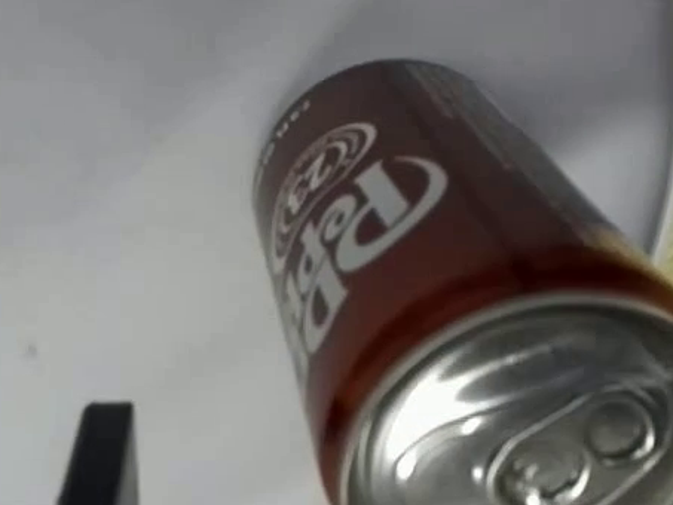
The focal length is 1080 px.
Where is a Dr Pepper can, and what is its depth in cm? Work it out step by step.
Location: (516, 383)
Opposite edges: (323, 484), (602, 217)
Apparent span = √((602 - 323)² + (484 - 217)²) = 386 px
Real span ≈ 5.3 cm
Depth = focal length · real span / apparent span = 1080 · 5.3 / 386 = 14.8 cm
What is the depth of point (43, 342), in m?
0.251
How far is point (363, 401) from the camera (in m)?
0.139
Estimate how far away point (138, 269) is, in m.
0.243
